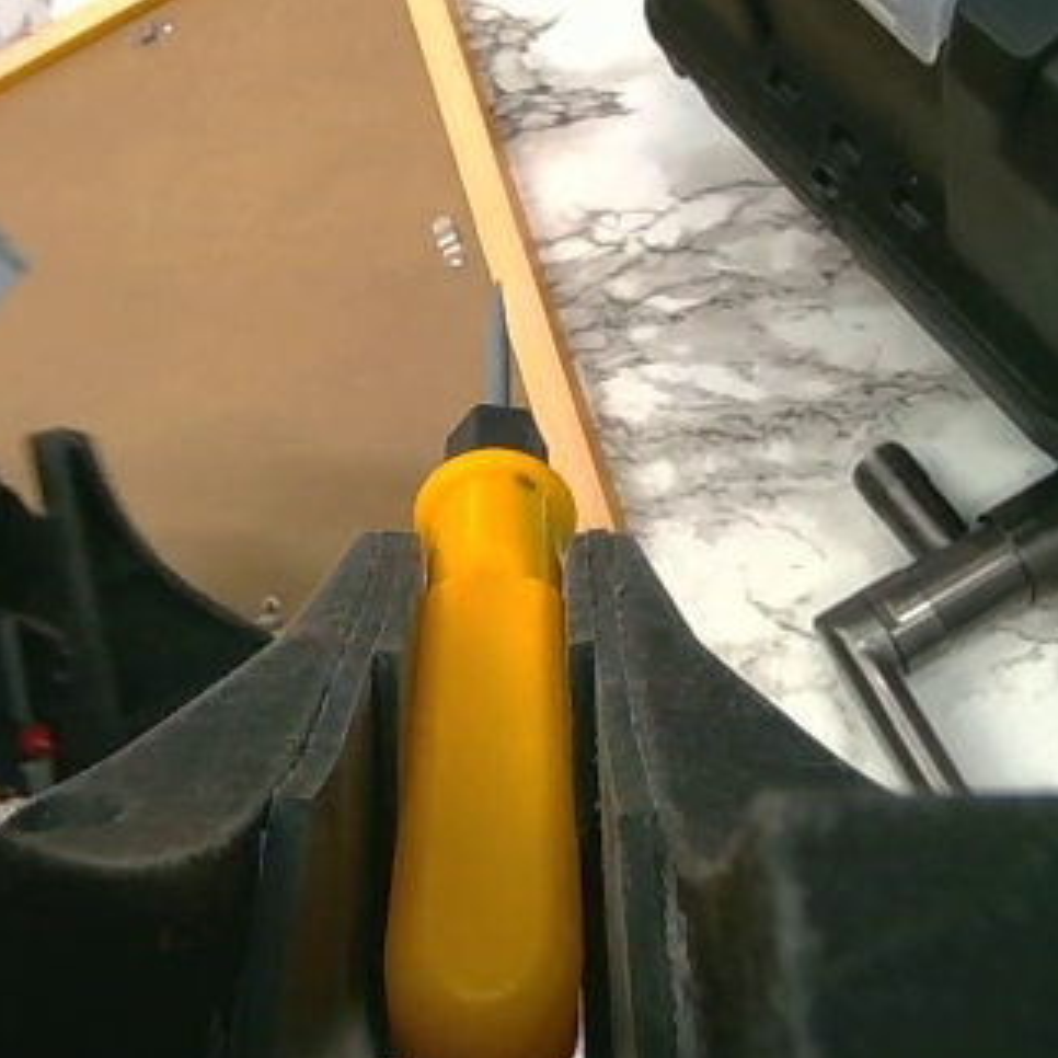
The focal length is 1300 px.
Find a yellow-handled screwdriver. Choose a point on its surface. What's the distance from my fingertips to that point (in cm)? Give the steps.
Where the fingertips would meet: at (504, 569), depth: about 14.9 cm
Yellow-handled screwdriver: at (487, 915), depth: about 9.2 cm
Ahead = object depth - fingertip depth = 9.2 - 14.9 = -5.7 cm
Right of the fingertips: about 0.1 cm
Down from the fingertips: about 1.7 cm
Straight-line distance = sqrt(ahead^2 + right^2 + down^2) = sqrt((-5.7)^2 + 0.1^2 + 1.7^2) = 5.9 cm
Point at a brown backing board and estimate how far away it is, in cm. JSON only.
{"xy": [225, 159], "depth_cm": 53.9}
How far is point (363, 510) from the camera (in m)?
0.46
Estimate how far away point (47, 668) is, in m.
0.33
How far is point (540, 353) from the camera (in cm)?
45.2
